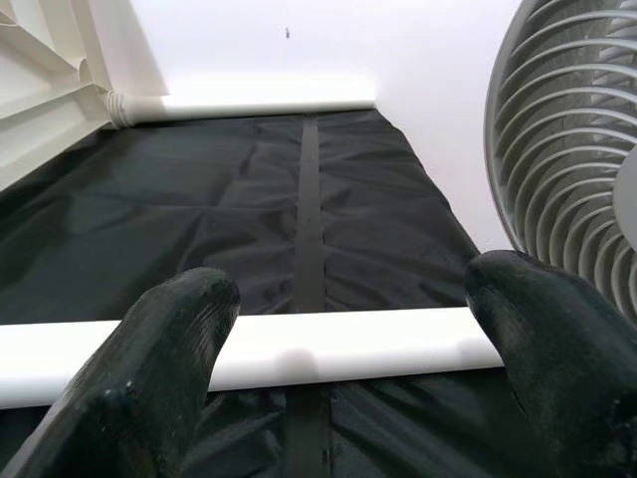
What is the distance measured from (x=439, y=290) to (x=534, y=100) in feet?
0.370

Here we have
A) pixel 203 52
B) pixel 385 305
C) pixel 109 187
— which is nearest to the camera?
pixel 385 305

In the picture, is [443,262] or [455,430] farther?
[443,262]

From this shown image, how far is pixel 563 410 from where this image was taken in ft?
0.210

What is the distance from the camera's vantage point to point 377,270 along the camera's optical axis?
0.257m

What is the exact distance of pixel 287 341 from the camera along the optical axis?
0.170 m

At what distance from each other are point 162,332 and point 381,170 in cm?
36.2

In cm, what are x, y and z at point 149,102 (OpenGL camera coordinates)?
(-21.9, 17.1, -52.0)

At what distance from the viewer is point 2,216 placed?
0.301 meters

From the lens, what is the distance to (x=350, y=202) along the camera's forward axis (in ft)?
1.143

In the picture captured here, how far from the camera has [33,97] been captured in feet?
1.288

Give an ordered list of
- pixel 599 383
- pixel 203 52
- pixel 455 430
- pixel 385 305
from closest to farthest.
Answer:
pixel 599 383, pixel 455 430, pixel 385 305, pixel 203 52

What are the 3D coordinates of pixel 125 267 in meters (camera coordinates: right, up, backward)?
(-0.120, -0.021, -0.249)

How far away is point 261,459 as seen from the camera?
0.486 ft

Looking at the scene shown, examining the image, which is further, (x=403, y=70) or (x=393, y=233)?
(x=403, y=70)

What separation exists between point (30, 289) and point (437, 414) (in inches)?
8.76

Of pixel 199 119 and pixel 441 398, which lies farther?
pixel 199 119

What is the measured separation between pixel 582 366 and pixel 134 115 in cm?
55.9

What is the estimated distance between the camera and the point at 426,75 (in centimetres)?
53.0

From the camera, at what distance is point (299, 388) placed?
17.0 cm

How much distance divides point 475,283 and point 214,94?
1.662 feet

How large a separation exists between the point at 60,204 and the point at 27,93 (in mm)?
153

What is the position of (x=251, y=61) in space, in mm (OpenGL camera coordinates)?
(-87, 221, -516)
